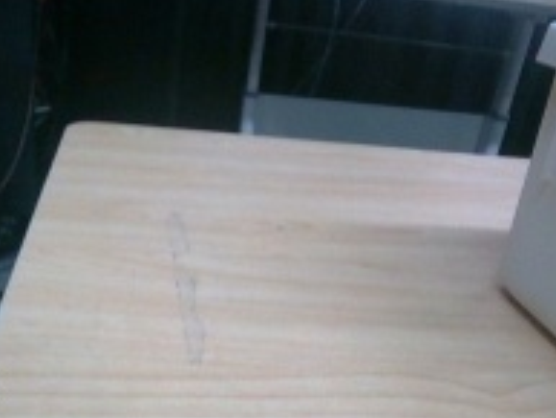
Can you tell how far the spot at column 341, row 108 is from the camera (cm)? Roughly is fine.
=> approximately 184 cm
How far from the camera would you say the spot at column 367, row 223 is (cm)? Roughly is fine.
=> approximately 41 cm
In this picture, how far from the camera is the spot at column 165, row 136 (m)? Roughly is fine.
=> approximately 0.53 m
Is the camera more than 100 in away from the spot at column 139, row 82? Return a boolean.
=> false
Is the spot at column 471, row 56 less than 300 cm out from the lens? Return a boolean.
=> true
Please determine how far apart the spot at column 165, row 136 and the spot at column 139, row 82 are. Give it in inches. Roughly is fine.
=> approximately 50 in
